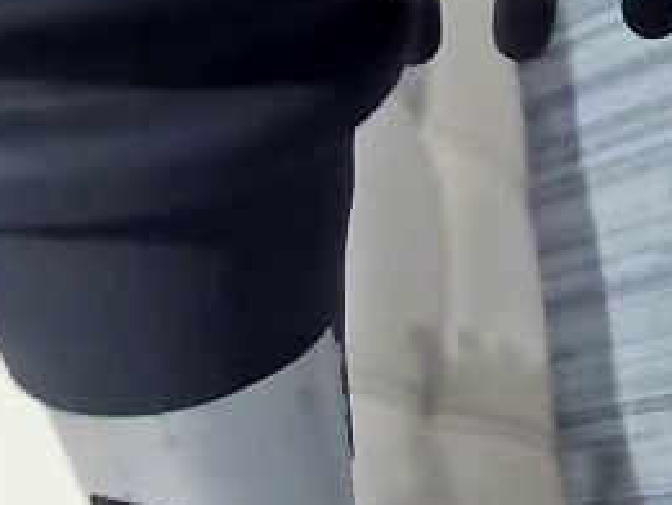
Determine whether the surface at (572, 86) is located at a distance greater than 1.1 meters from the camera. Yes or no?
No
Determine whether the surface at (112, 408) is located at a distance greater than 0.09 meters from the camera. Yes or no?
No
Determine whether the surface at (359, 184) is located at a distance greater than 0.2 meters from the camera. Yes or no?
Yes
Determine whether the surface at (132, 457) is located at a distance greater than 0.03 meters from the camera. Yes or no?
Yes
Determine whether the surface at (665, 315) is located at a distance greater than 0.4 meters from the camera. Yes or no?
Yes
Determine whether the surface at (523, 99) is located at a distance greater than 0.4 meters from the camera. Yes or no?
Yes
